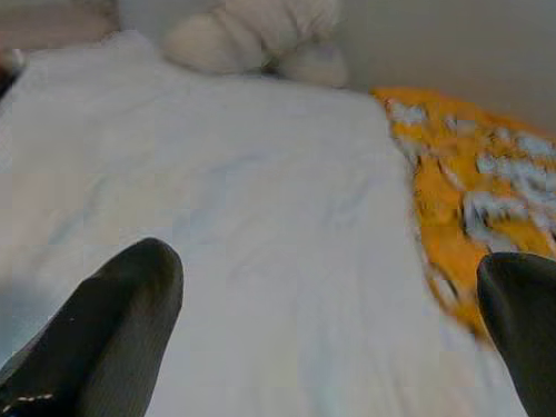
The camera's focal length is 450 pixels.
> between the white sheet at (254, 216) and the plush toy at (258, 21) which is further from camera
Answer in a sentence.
The plush toy is deeper.
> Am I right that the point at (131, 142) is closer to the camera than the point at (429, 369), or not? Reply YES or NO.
NO.
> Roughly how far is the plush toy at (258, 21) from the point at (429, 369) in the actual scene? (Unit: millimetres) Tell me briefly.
Around 911 mm, point to point.
